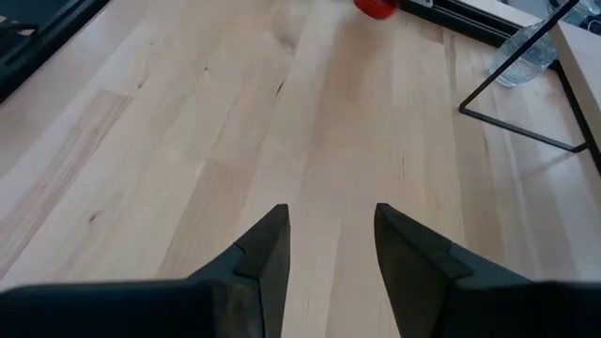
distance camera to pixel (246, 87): 35.6 centimetres
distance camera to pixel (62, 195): 24.6 centimetres
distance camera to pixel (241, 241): 7.5 centimetres
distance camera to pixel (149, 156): 28.2 centimetres
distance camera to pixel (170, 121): 30.7 centimetres
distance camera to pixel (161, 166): 28.0 centimetres
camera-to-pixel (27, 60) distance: 29.9 centimetres
